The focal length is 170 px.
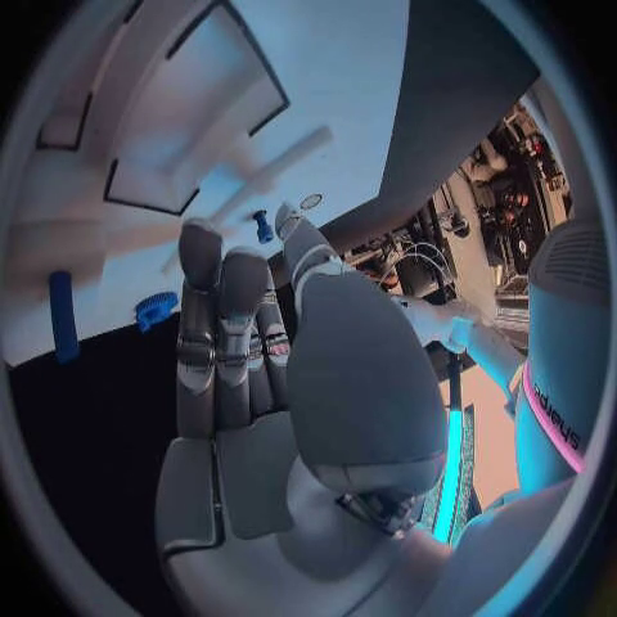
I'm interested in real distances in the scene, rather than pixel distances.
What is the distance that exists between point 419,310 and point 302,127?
1.309 ft

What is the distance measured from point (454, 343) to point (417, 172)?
41.5 cm

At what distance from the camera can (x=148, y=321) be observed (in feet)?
0.622

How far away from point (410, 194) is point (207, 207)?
13.54 inches

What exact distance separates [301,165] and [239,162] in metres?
0.045

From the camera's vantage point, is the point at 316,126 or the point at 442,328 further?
the point at 442,328

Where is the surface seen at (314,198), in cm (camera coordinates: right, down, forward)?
(0.9, -8.4, 15.4)

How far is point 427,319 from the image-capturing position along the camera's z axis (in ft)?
1.202

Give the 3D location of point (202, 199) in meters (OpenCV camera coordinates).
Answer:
(-0.065, -0.055, 0.091)

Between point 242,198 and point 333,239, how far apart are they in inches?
11.56

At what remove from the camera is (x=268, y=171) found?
9.8 centimetres

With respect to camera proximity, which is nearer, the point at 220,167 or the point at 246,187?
the point at 220,167

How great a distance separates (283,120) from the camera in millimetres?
68

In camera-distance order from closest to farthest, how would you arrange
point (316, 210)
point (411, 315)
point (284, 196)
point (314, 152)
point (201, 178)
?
point (201, 178), point (314, 152), point (284, 196), point (316, 210), point (411, 315)

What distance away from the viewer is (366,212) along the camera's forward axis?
289mm

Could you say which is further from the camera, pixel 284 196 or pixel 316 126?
pixel 284 196

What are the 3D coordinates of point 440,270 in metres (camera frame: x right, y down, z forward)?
(0.494, -0.111, 0.518)

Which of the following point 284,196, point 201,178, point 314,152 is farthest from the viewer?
point 284,196

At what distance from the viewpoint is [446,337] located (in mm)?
395

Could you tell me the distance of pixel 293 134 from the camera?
79 millimetres

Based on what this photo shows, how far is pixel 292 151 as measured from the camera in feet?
0.297

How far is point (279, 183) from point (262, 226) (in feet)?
0.103

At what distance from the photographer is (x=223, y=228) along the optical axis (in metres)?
0.130
